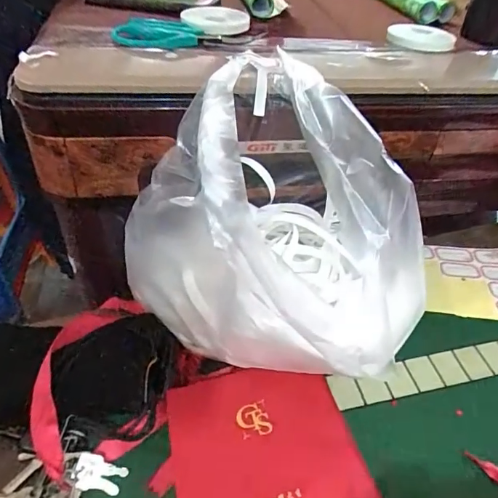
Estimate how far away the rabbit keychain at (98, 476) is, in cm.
37.2
